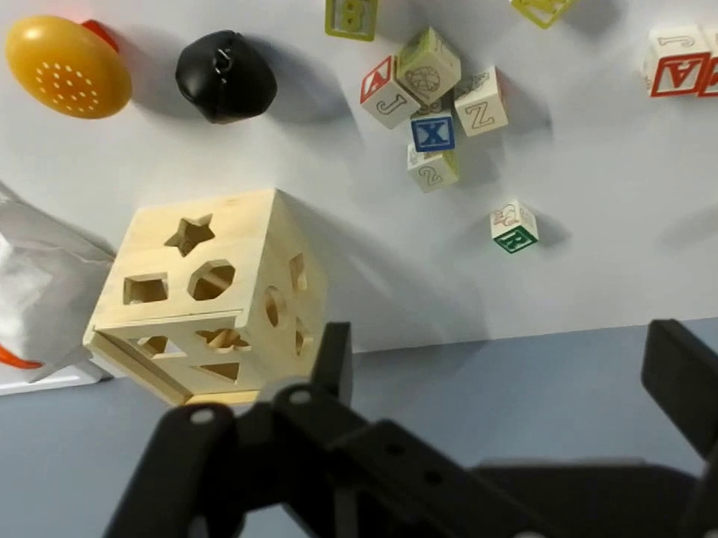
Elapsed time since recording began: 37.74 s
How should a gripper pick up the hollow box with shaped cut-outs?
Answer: Grip it gently by its solid edges or opposite sides, keeping the fingers from catching in the cut-outs.
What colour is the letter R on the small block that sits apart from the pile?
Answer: The letter R is green.
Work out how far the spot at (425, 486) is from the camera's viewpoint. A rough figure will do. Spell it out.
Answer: Eight centimetres
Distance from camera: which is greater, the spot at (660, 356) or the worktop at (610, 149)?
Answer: The worktop at (610, 149)
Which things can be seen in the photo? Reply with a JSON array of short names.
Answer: ["wooden shape-sorter box", "letter blocks", "yellow-orange rounded object with white dots", "black rounded object", "crumpled white bag-like item", "black gripper", "white surface"]
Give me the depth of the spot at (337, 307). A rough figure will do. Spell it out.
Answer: Sixty-four centimetres
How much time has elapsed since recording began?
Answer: 37.74 s have elapsed since recording began.
